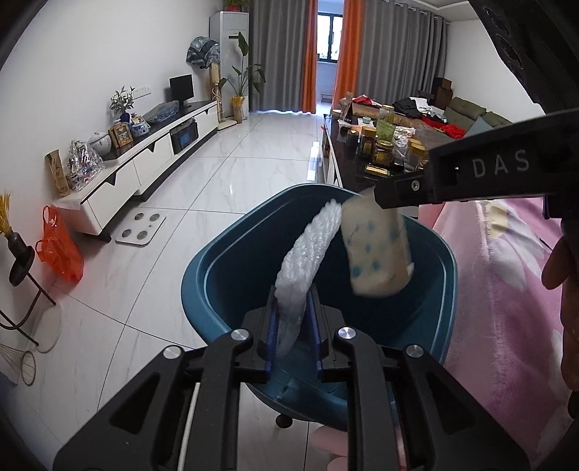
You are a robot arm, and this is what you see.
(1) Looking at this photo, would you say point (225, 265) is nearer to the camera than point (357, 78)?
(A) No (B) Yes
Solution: (B) Yes
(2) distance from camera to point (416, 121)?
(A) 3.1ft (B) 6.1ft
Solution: (B) 6.1ft
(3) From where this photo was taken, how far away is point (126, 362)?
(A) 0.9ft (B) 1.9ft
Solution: (B) 1.9ft
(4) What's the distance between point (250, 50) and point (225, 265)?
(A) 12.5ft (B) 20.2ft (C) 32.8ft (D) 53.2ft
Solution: (A) 12.5ft
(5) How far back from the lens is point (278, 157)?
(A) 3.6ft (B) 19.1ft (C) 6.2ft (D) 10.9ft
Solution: (C) 6.2ft
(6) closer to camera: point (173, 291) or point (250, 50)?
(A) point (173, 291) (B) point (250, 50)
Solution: (A) point (173, 291)
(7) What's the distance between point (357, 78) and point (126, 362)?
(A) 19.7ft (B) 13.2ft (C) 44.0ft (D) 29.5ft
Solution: (B) 13.2ft
